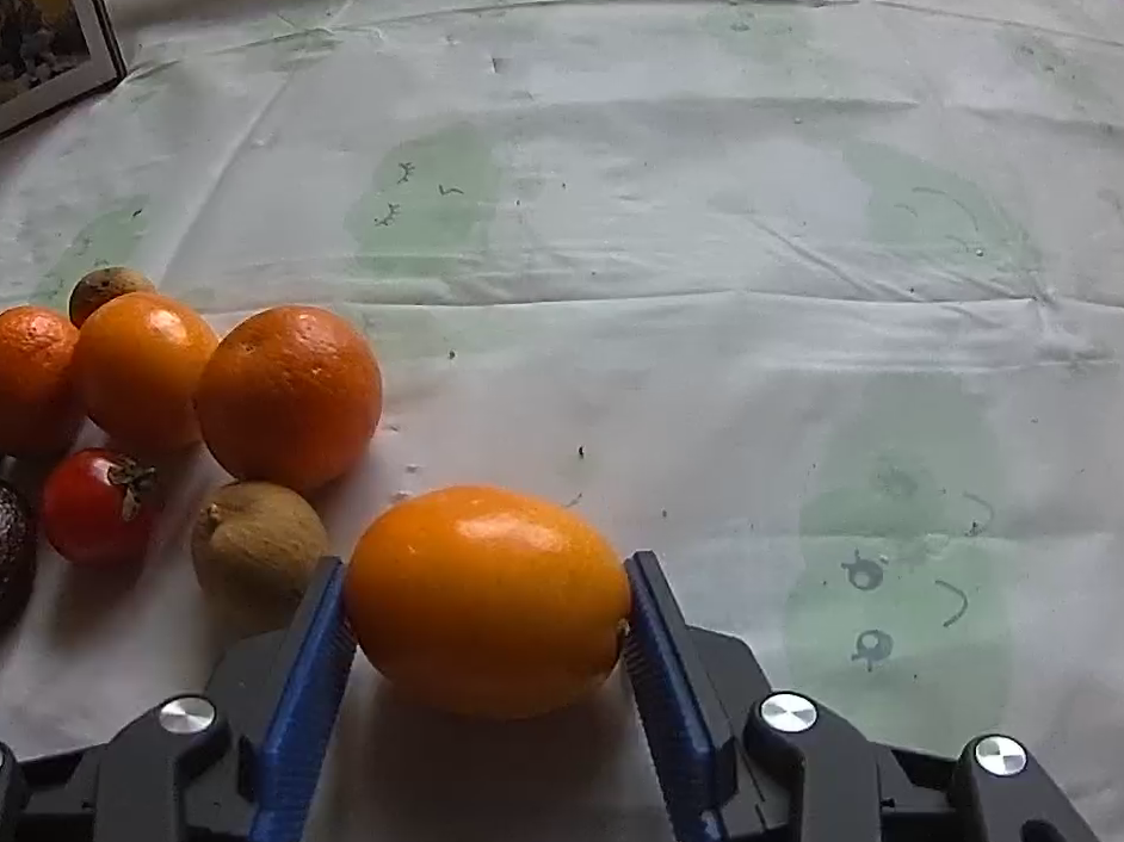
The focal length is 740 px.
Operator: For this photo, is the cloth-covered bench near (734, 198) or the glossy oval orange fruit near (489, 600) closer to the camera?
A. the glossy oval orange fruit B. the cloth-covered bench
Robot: A. the glossy oval orange fruit
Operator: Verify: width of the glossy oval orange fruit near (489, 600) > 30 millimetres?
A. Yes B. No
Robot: A. Yes
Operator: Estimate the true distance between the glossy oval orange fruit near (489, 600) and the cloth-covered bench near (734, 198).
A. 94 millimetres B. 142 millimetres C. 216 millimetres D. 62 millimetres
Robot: B. 142 millimetres
